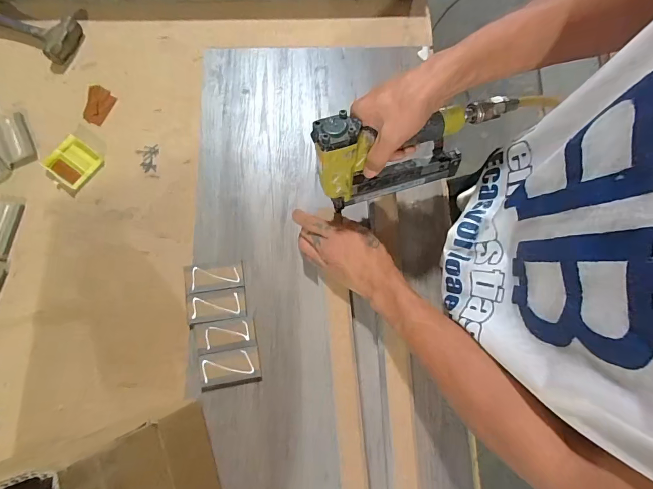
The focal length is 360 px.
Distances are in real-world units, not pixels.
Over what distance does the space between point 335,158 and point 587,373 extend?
28.2 centimetres

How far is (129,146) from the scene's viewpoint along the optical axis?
564mm

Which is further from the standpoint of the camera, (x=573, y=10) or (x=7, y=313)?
(x=7, y=313)

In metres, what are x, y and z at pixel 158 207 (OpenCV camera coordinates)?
(-0.251, -0.055, 0.535)

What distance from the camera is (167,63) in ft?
1.974

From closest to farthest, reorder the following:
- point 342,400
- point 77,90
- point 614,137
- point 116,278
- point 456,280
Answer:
point 614,137 < point 456,280 < point 342,400 < point 116,278 < point 77,90

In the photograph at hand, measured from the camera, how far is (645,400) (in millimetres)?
207

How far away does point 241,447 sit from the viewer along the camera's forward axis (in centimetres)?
45.7

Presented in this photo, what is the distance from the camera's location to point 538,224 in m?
0.306

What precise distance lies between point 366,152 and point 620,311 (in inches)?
10.30

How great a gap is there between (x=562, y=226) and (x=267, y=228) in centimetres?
36.8

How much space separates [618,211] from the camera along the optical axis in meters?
0.222

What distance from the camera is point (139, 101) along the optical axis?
0.583m

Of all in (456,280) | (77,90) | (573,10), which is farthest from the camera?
(77,90)

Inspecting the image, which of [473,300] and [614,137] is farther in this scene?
[473,300]

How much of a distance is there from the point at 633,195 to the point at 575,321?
0.095 m

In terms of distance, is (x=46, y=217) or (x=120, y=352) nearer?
(x=120, y=352)

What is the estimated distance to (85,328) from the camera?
0.494 metres

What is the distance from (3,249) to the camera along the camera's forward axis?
1.723 feet

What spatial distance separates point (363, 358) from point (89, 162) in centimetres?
50.2

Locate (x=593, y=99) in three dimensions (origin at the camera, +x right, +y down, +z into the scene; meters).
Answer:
(0.222, -0.121, 0.299)

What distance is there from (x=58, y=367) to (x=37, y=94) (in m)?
0.441

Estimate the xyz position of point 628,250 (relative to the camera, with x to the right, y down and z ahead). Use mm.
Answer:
(177, 4, 211)
